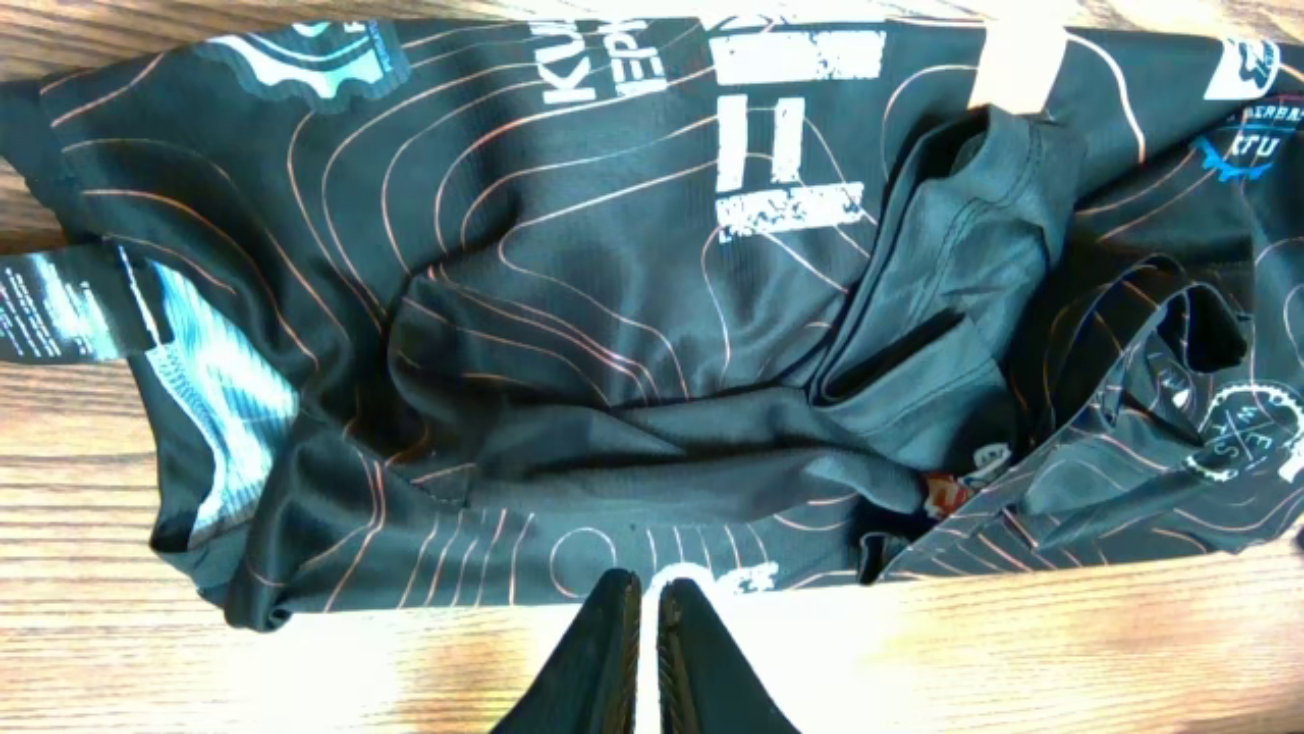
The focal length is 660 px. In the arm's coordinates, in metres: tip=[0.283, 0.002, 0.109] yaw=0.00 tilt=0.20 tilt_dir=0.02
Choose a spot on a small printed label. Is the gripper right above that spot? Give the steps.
Small printed label: pixel (78, 317)
Going straight down, the gripper lands at: (580, 332)
Error right in the image ≈ -0.122 m
Error up in the image ≈ 0.013 m
Image right, in the arm's axes = (cos(yaw), sin(yaw)) = (cos(0.00), sin(0.00)) = (1.000, 0.000)
Image up, in the arm's axes = (-sin(yaw), cos(yaw)) = (0.000, 1.000)
Move = error right × image right + error up × image up = -0.122 × (1.000, 0.000) + 0.013 × (0.000, 1.000) = (-0.122, 0.013) m
New position = tip + move = (0.283, 0.002) + (-0.122, 0.013) = (0.161, 0.015) m
Length of the move = √((-0.122)² + 0.013²) = 0.123 m
Lined up (within 0.02 m)? 0.123 ≥ 0.02, so no
